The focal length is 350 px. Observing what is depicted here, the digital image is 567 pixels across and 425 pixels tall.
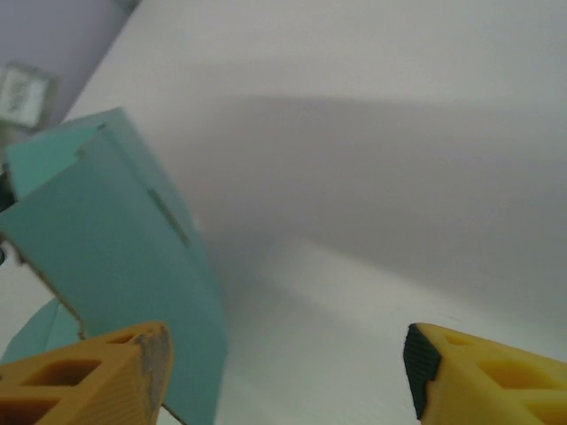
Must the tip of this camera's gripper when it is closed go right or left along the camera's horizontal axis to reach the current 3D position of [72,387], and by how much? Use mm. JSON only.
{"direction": "left", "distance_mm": 40}

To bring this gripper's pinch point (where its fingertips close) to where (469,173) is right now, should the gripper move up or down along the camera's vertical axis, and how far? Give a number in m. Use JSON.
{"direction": "up", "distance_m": 0.061}

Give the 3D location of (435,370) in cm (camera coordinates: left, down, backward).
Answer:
(-3.4, 3.5, -7.7)

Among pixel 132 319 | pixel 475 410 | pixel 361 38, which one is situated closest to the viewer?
pixel 475 410

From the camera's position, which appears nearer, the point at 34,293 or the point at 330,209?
the point at 330,209

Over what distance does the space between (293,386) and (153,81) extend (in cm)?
49.2

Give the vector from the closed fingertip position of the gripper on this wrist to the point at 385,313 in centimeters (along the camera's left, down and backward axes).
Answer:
(-6.2, 2.9, -12.4)

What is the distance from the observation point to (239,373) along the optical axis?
0.833 feet

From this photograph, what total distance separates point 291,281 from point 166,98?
35.8 cm

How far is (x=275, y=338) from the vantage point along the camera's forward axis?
0.251 m

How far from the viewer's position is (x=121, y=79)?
61.2 centimetres

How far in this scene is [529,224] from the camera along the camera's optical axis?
19.6cm

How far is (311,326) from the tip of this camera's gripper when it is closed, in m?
0.154

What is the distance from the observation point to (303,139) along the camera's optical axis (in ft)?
1.038

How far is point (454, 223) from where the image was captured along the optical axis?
0.714ft

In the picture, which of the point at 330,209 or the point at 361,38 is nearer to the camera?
the point at 330,209

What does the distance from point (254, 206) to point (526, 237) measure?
0.672 ft

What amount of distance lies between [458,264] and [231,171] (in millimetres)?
227

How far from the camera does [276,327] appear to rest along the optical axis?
25.4 centimetres

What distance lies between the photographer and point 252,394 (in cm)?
24.2

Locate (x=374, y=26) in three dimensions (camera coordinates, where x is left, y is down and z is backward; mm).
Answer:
(-85, -178, -328)

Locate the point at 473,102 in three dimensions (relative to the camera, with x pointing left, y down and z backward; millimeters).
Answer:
(-134, -78, -244)

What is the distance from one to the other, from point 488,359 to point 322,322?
0.568 ft

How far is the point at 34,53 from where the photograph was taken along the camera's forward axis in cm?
62.5

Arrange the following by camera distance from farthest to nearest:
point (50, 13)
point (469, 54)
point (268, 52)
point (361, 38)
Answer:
point (50, 13) > point (268, 52) > point (361, 38) > point (469, 54)

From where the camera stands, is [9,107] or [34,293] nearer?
[9,107]

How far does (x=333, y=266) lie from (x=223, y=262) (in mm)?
106
